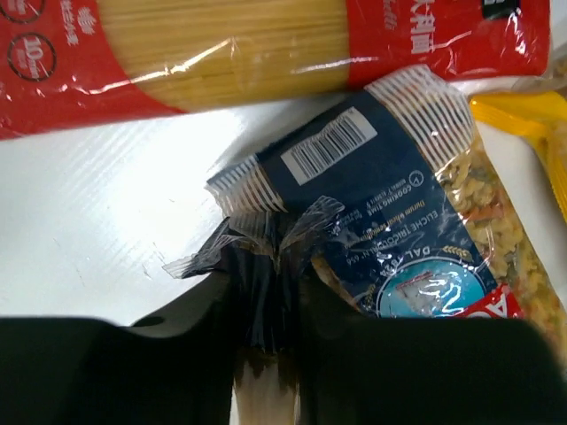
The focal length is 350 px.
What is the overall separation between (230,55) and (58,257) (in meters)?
0.16

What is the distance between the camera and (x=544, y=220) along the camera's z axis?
21.5 centimetres

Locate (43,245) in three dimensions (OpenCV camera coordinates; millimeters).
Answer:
(-148, 19, 213)

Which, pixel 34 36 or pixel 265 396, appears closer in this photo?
pixel 265 396

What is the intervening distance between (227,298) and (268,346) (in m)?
0.03

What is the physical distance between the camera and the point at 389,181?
6.00 inches

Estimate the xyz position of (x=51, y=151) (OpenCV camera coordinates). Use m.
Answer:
(-0.134, -0.037, 0.199)

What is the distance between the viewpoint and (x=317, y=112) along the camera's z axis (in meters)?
0.20

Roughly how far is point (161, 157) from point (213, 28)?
77 millimetres

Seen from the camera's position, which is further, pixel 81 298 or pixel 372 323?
pixel 81 298

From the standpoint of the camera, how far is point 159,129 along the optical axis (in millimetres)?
199

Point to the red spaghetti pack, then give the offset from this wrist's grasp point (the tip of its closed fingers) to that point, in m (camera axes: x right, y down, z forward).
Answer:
[221,52], offset (-0.024, -0.094, 0.016)

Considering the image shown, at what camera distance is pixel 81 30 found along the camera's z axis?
0.16 metres

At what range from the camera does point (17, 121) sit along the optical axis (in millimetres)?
169

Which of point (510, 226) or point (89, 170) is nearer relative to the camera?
point (510, 226)

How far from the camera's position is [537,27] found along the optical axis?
170 mm

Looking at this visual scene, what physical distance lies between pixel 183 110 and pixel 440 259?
14.6cm

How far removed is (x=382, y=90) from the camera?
0.526ft

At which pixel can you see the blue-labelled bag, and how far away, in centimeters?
(391, 204), 15.4 centimeters
